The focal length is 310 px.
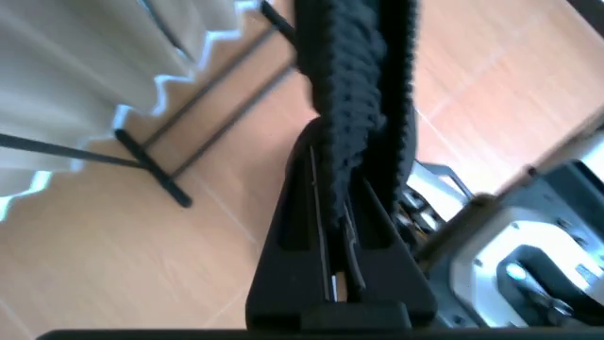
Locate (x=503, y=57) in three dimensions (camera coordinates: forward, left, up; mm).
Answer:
(1274, -852, 468)

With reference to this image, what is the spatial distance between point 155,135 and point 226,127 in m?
0.278

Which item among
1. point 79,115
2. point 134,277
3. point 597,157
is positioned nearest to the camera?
point 597,157

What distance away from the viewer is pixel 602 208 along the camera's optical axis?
0.322 meters

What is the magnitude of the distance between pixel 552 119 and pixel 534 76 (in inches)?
7.50

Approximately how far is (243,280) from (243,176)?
395 mm

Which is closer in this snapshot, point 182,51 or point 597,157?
point 597,157

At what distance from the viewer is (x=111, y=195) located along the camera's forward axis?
1180 mm

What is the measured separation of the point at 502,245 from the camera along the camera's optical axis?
336 mm

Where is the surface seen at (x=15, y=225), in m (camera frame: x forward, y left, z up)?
(1.167, 1.082, -0.214)

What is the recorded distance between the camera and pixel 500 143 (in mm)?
1242

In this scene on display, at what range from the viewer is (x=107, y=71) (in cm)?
86.3

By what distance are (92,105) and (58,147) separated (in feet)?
1.292

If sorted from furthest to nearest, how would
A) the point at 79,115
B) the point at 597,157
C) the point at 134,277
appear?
the point at 134,277
the point at 79,115
the point at 597,157

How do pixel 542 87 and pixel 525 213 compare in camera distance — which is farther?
pixel 542 87

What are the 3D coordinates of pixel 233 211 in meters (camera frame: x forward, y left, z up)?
(1.189, 0.253, -0.160)

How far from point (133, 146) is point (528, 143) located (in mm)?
1567

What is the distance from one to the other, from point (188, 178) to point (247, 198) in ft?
0.796

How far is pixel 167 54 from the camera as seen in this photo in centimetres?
100.4

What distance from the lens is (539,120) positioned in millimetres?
1254

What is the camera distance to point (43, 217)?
1170 mm

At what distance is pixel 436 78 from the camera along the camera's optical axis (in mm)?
1257
